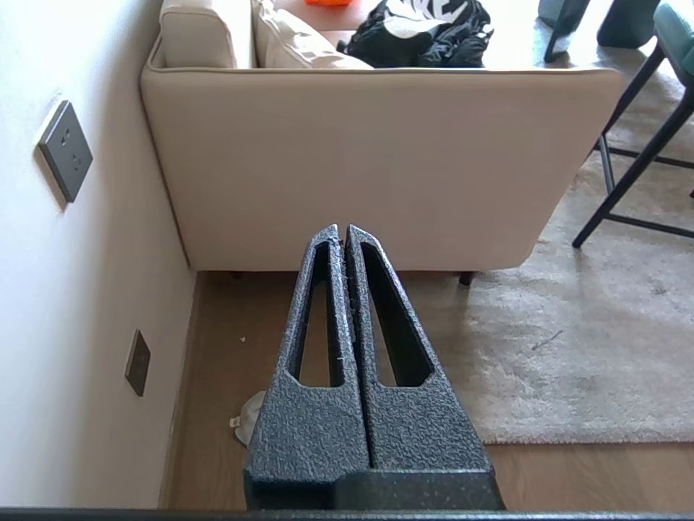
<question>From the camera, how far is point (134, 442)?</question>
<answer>about 72.6 centimetres</answer>
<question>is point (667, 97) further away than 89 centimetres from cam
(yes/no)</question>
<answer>yes</answer>
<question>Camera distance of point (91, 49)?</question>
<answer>about 57.2 centimetres</answer>
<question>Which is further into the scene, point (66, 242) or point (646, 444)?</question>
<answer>point (646, 444)</answer>
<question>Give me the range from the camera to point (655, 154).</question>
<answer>about 125.2 centimetres</answer>
